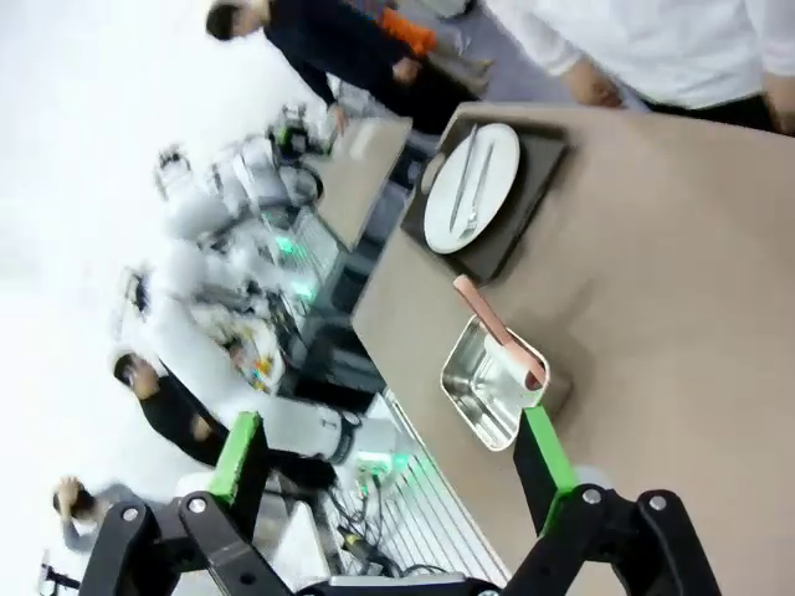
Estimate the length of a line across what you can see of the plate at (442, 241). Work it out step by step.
Actual span: about 26.9 cm
Edge pixels: (432, 250), (509, 127)
Apparent span = sqrt((509 - 432)^2 + (250 - 127)^2) = 145 px
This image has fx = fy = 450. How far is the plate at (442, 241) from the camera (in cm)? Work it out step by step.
Depth = focal length * actual span / apparent span = 450 * 26.9 / 145 = 83.5 cm
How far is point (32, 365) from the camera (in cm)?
288.6
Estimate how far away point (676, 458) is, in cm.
35.9
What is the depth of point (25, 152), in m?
3.490
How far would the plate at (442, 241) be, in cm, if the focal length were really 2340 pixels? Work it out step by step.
Depth = focal length * actual span / apparent span = 2340 * 26.9 / 145 = 434.1 cm
